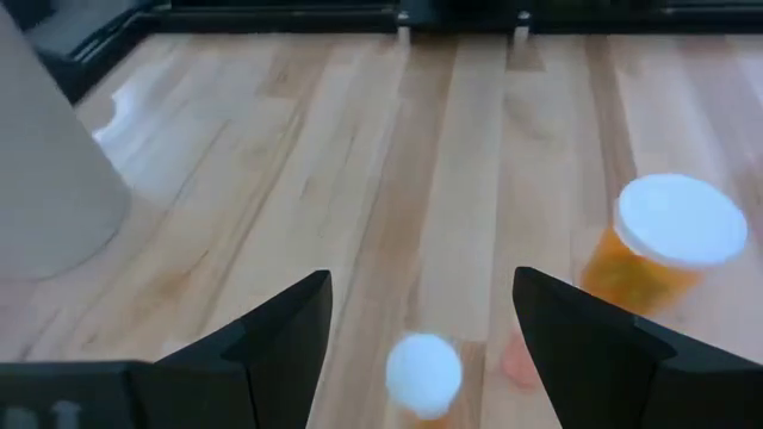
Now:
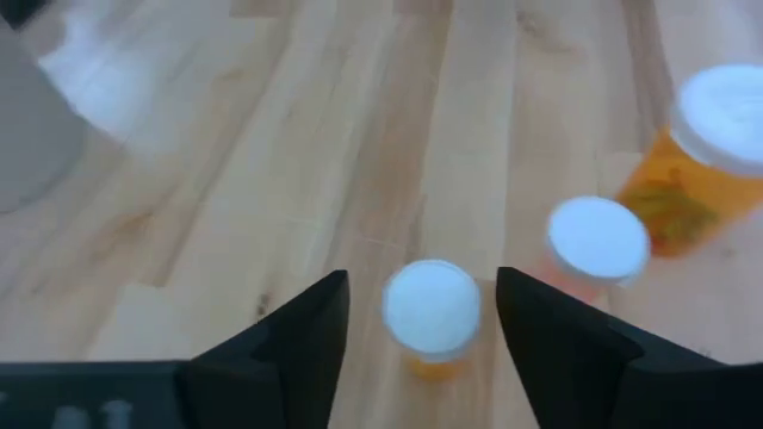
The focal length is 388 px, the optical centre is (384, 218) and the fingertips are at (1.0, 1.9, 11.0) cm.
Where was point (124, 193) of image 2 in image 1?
[165, 256]
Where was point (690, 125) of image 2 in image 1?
[626, 224]
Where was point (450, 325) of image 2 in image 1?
[439, 384]
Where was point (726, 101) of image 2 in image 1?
[655, 205]
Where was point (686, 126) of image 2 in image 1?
[623, 224]
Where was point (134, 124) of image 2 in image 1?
[173, 194]
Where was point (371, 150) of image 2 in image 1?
[377, 221]
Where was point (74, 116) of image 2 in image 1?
[121, 185]
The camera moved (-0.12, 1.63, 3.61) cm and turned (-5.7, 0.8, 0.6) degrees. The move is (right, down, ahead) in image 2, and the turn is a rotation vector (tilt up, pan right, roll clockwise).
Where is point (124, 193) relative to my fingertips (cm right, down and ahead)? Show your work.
Same point in image 1: (165, 256)
Lens distortion: small
With the camera's turn undone = (165, 256) rotated by (5.7, -0.8, -0.6) degrees = (159, 220)
Shift in x = 159 − 124 = 35 px
Pixels from centre = 159 − 384 = -225 px
Depth = (focal length × move right − pixels from centre × move ahead) / shift = (388 × (-0.12) − (-225) × 3.61) / 35 = (-46.56 − (-812.25)) / 35 = 765.69 / 35 = 21.9 cm
Right of the camera ≈ -14.9 cm
Down from the camera ≈ -1.4 cm
Offset = (right, down, depth) − fingertips = (-14.9, -1.4, 21.9) − (1.0, 1.9, 11.0) = (-15.9, -3.3, 10.9) cm
Between the fingers? no
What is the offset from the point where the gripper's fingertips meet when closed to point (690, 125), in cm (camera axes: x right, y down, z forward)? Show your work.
Same point in image 1: (626, 224)
Lens distortion: small
With the camera's turn undone = (626, 224) rotated by (5.7, -0.8, -0.6) degrees = (619, 183)
Shift in x = 619 − 690 = -71 px
Pixels from centre = 619 − 384 = 235 px
Depth = (focal length × move right − pixels from centre × move ahead) / shift = (388 × (-0.12) − 235 × 3.61) / (-71) = (-46.56 − 848.35) / (-71) = -894.91 / (-71) = 12.6 cm
Right of the camera ≈ 10.1 cm
Down from the camera ≈ -3.1 cm
Offset = (right, down, depth) − fingertips = (10.1, -3.1, 12.6) − (1.0, 1.9, 11.0) = (9.1, -5.0, 1.6) cm
Between the fingers? no
